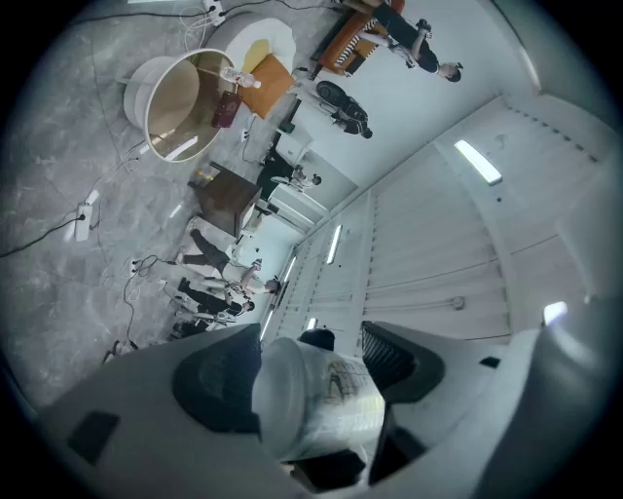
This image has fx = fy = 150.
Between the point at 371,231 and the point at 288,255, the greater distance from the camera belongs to the point at 288,255.
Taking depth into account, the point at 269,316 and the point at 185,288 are 388 centimetres apart.
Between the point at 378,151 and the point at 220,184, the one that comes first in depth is the point at 220,184.
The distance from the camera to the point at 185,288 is 247 centimetres.
